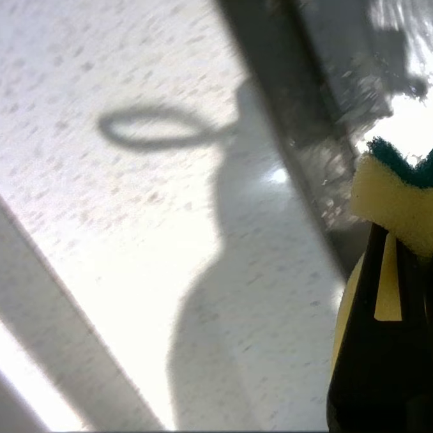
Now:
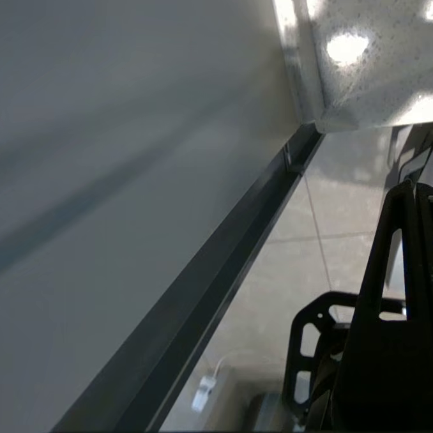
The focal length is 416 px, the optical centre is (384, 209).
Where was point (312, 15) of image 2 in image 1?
[173, 427]
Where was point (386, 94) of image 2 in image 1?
out of view
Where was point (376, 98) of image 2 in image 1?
out of view
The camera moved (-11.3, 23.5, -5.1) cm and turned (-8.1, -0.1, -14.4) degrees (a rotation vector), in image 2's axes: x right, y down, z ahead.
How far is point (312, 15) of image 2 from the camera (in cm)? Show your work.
In image 1: (173, 427)
Lens distortion: small
Without the rotation = (173, 427) rotated by (8.1, 0.1, 14.4) degrees = (147, 303)
Shift in y = 303 - 15 = 288 px
Pixels from centre = 303 - 209 = 94 px
Depth = (focal length * move down - pixels from centre * move ahead) / shift = (416 * 23.5 - 94 * (-5.1)) / 288 = (9776 - (-479.4)) / 288 = 10255.4 / 288 = 35.6 cm
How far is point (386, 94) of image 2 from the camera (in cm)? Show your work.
In image 1: out of view, so can't triangulate
Depth by eye ~ 38.0 cm
